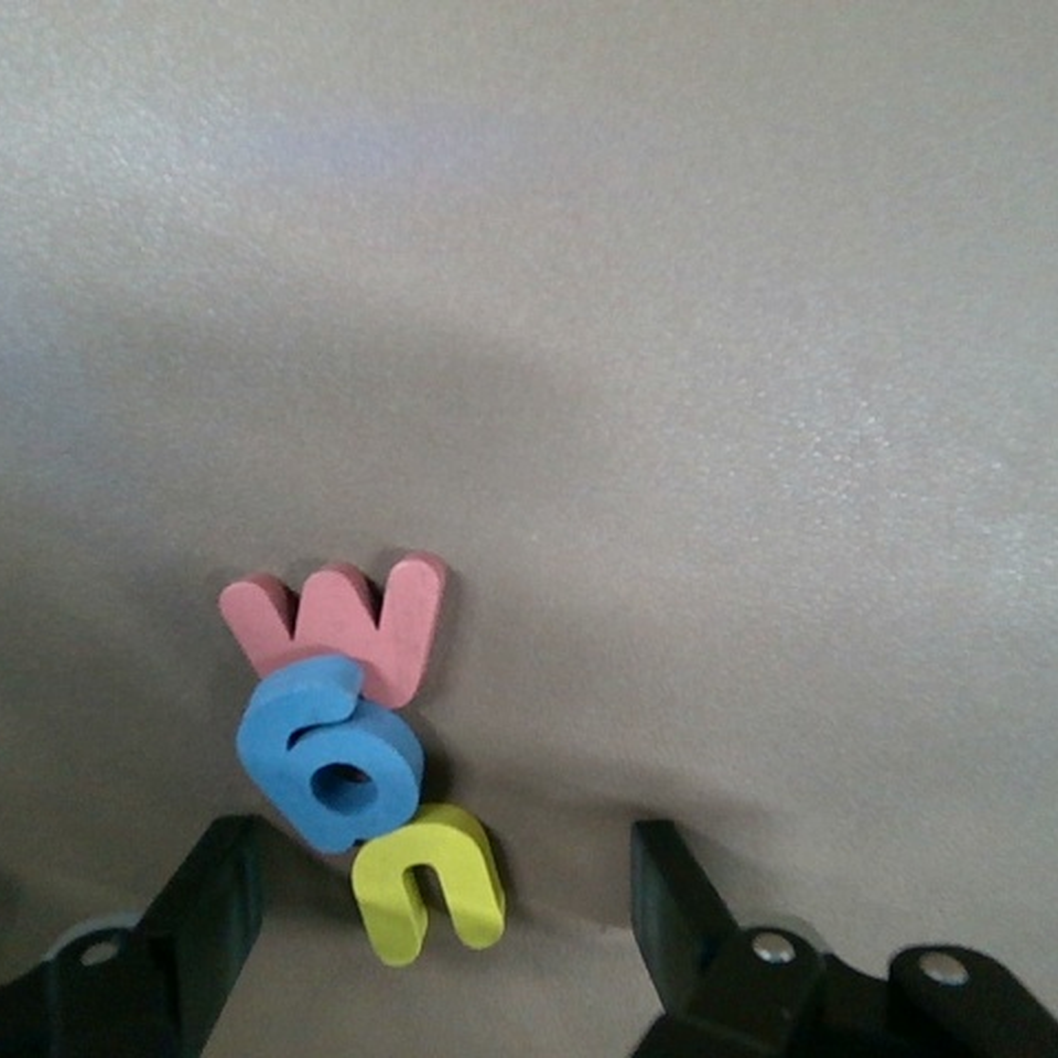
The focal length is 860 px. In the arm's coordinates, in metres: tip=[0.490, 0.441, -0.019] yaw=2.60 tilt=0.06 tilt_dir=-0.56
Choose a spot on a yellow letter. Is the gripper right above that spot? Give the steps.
Yellow letter: at (426, 836)
Where the gripper would land: (446, 843)
Offset right in the picture ≈ -0.001 m
Offset up in the picture ≈ 0.011 m
Picture right, in the arm's axes = (cos(yaw), sin(yaw)) = (cos(2.60), sin(2.60)) = (-0.857, 0.516)
Picture up, in the arm's axes = (-sin(yaw), cos(yaw)) = (-0.516, -0.857)
Move = offset right × picture right + offset up × picture up = -0.001 × (-0.857, 0.516) + 0.011 × (-0.516, -0.857) = (-0.005, -0.010) m
New position = tip + move = (0.490, 0.441) + (-0.005, -0.010) = (0.485, 0.431) m
Length of the move = √((-0.005)² + (-0.010)²) = 0.011 m
Lined up (within 0.02 m)? 0.011 < 0.02, so yes
